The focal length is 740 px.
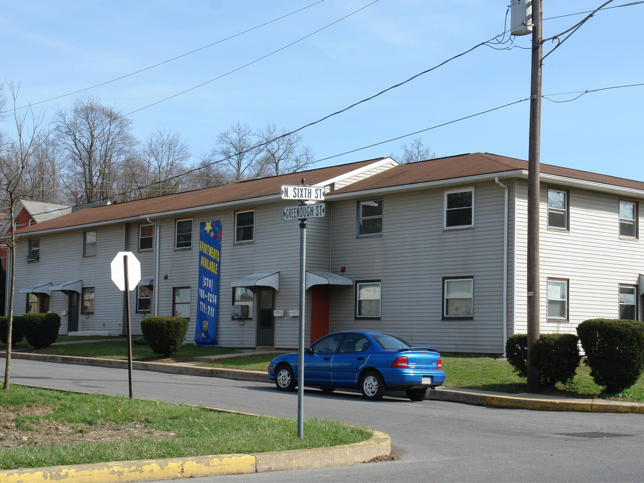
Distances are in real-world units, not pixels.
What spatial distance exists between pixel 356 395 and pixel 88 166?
5200cm

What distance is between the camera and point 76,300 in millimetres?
35903

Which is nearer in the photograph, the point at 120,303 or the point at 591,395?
the point at 591,395

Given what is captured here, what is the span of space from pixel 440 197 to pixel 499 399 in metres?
9.47

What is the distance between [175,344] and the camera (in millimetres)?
23499

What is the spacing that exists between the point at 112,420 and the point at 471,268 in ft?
45.9

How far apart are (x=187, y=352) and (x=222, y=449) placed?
17807mm

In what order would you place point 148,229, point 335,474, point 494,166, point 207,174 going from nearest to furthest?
1. point 335,474
2. point 494,166
3. point 148,229
4. point 207,174

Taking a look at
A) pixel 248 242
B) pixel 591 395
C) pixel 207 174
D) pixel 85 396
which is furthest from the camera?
pixel 207 174

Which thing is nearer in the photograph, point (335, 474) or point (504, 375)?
point (335, 474)

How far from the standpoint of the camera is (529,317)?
1537 centimetres

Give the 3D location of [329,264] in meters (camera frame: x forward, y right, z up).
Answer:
(26.08, 0.27, -0.81)

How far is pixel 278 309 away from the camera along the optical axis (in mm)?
26078

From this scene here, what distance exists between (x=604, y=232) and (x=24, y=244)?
2974cm

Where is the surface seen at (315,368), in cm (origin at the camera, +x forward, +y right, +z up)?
(1621, -14, -279)

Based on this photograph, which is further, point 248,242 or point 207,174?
point 207,174

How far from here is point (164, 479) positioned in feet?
23.9

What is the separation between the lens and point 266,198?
2600cm

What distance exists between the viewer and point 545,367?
15.1m

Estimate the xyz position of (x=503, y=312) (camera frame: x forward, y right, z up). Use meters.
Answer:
(21.08, 5.22, -2.03)

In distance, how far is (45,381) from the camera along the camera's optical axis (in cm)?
1694

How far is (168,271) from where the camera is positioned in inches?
1201

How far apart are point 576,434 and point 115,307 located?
85.8 ft
